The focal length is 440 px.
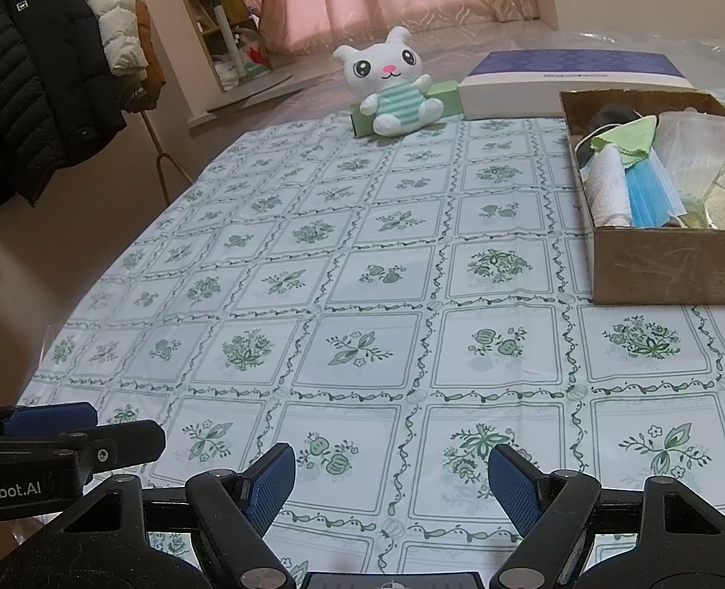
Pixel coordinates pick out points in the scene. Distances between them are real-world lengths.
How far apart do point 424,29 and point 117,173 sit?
1518 millimetres

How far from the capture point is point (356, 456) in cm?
25.1

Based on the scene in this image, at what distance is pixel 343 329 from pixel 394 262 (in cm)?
8.5

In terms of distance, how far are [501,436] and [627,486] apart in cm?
7.8

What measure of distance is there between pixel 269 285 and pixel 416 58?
1.456 feet

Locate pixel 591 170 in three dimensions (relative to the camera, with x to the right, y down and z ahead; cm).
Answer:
(19.1, -11.1, 32.9)

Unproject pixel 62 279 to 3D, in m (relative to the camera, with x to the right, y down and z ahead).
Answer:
(-1.034, -0.084, 1.266)

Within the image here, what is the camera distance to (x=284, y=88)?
1.525 meters

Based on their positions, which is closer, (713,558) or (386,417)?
(713,558)

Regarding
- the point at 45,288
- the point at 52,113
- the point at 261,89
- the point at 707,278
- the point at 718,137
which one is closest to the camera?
the point at 707,278

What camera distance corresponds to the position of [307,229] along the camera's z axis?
0.488 m

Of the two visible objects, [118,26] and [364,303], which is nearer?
[364,303]

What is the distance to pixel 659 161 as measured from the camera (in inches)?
11.92

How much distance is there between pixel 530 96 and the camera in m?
0.565

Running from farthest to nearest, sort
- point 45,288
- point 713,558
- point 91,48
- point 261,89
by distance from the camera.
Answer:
1. point 261,89
2. point 45,288
3. point 91,48
4. point 713,558

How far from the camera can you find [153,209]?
5.354ft

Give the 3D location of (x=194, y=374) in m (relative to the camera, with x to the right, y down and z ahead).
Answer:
(-0.143, 0.065, 0.351)

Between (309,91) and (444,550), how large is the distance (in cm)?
115.8

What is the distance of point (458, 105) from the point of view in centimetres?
66.4

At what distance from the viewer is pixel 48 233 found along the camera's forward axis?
119.8cm

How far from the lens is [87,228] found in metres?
1.346

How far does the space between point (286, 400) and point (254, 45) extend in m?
2.245

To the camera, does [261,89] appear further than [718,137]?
Yes
